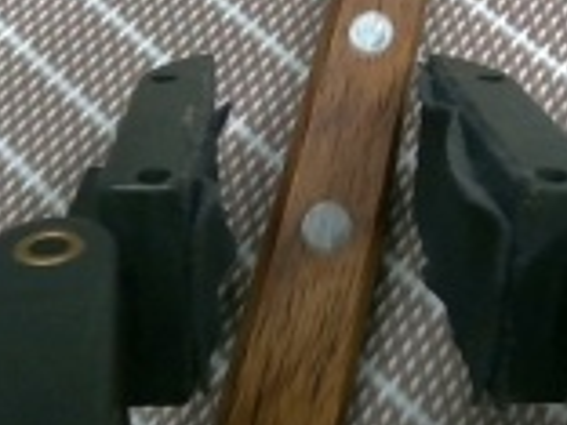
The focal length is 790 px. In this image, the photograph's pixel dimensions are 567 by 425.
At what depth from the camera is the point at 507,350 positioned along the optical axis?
0.080 meters

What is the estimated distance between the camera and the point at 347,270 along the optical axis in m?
0.093

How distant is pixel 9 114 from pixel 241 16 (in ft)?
0.121

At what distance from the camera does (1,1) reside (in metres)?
0.118

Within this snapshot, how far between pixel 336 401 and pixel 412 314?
0.019 metres

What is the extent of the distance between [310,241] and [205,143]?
0.062ft

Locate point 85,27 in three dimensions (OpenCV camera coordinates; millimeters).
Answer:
(-30, -28, 116)

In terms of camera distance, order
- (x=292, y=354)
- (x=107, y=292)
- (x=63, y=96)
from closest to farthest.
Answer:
(x=107, y=292) → (x=292, y=354) → (x=63, y=96)

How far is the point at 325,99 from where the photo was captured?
0.328 ft

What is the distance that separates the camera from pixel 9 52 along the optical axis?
0.115m

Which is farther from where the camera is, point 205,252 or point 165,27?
point 165,27

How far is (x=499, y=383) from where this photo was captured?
0.082m

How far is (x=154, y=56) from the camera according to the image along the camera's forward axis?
0.115 meters

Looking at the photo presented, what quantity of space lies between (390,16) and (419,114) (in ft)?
0.055

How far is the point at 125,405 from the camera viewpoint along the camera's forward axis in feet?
0.211

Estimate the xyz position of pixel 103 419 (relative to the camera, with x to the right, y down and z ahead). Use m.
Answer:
(-0.012, 0.014, 0.054)

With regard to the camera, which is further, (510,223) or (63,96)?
(63,96)

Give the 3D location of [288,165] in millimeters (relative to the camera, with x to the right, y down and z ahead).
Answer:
(1, -6, 99)

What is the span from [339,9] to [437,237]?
3.5 cm

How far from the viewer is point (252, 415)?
0.294ft

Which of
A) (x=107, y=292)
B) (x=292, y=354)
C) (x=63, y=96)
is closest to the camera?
(x=107, y=292)

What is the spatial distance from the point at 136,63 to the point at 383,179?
4.2cm

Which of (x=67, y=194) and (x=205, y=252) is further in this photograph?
(x=67, y=194)
